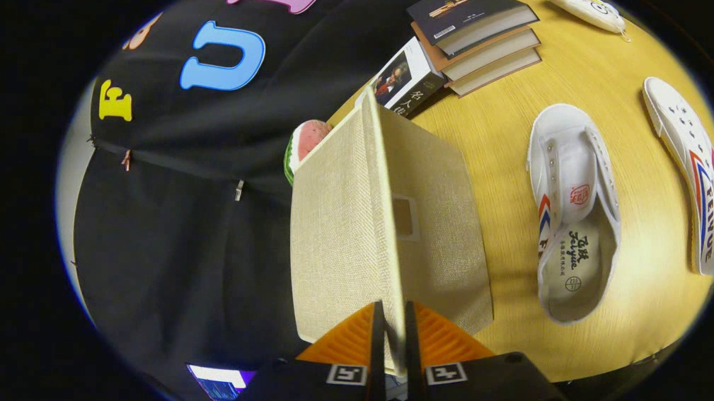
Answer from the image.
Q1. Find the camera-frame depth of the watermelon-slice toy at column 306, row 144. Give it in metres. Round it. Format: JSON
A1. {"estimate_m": 0.63}

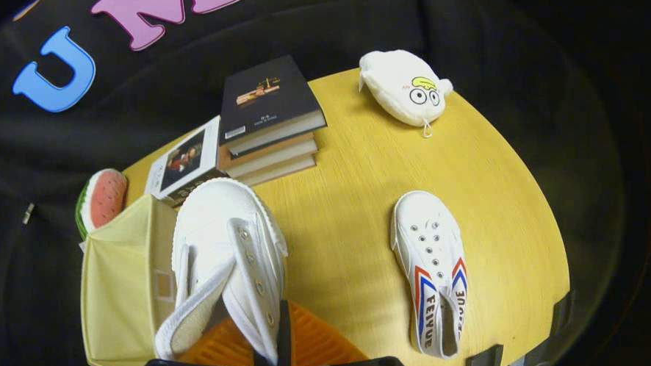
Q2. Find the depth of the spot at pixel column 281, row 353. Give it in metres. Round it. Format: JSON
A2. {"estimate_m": 0.07}

